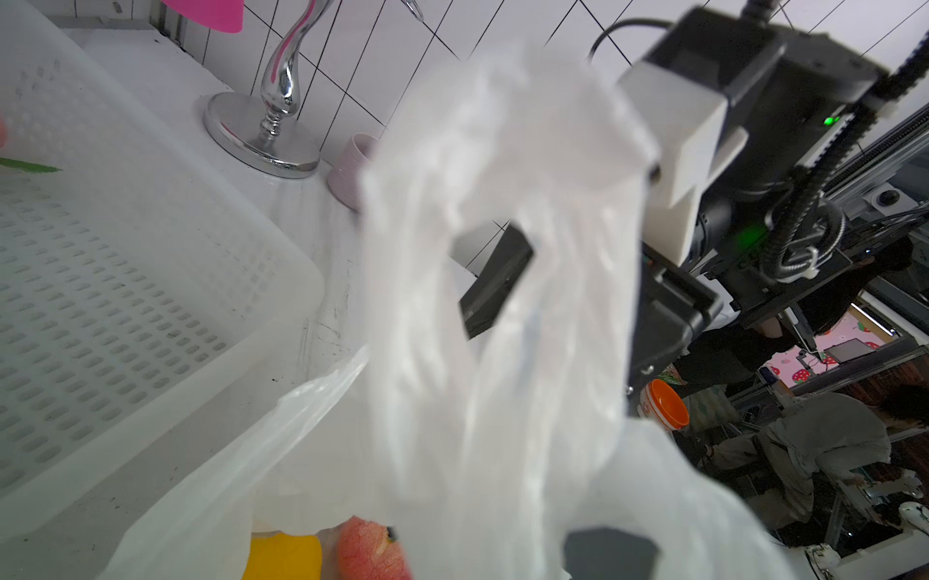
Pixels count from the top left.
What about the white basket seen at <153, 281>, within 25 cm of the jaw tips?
no
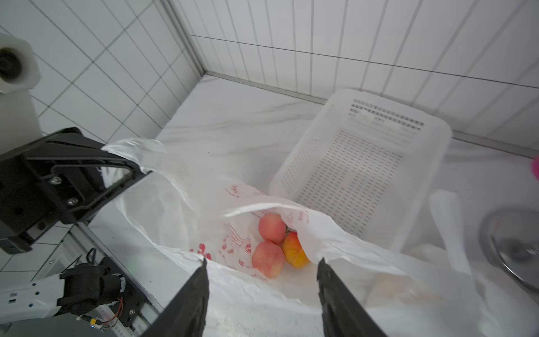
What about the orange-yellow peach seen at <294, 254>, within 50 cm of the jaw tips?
yes
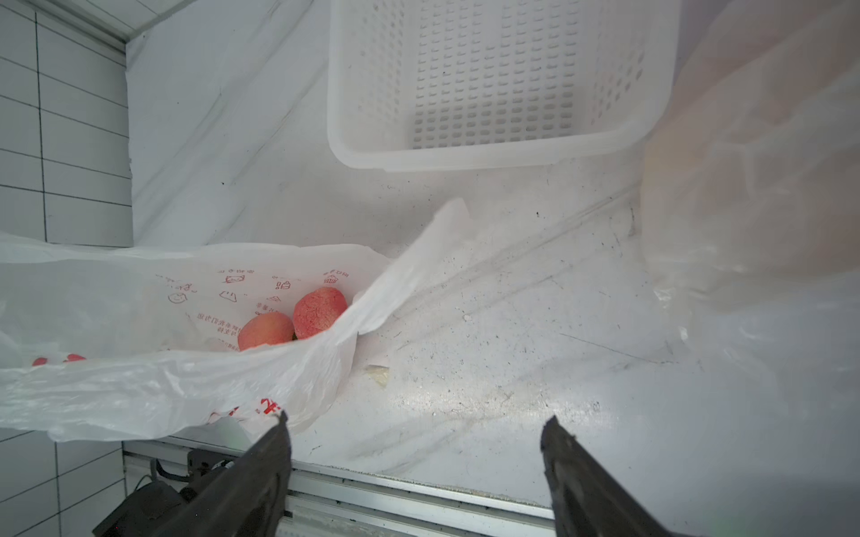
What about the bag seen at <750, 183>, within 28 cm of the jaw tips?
yes
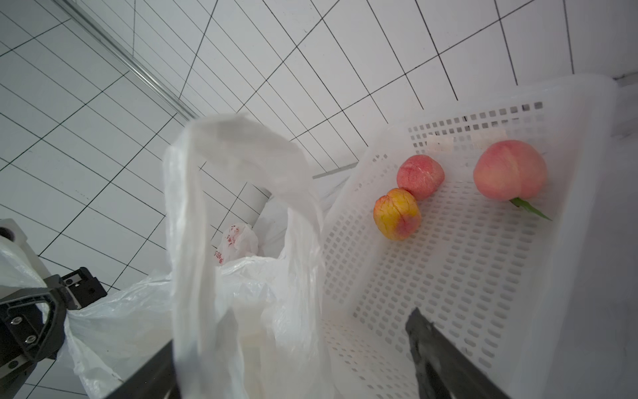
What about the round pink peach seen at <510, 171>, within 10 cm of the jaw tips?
no
